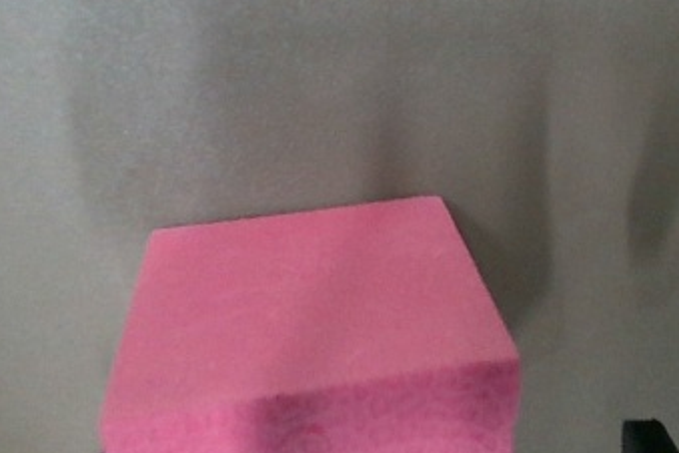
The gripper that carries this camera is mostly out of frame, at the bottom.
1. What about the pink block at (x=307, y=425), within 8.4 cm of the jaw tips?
Yes
